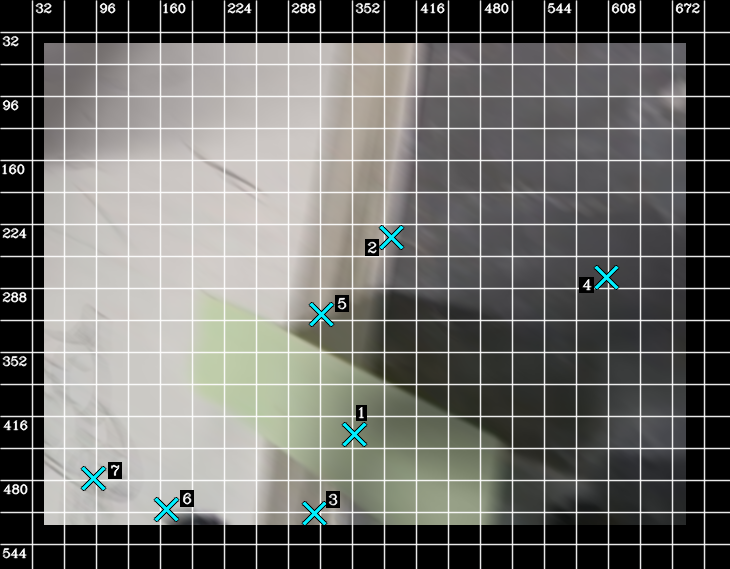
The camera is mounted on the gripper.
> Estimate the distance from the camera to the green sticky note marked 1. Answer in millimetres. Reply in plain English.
Roughly 118 mm.
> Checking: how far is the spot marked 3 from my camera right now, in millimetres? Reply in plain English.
137 mm, roughly.
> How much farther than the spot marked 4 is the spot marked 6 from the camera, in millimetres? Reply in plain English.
Depth difference is 55 mm.
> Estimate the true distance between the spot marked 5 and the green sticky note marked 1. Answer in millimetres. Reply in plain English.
It's about 24 mm.
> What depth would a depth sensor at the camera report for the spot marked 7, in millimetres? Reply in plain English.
It's about 176 mm away.
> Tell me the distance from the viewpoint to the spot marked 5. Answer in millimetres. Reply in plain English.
That's 132 mm.
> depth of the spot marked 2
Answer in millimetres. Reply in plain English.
It's about 129 mm away.
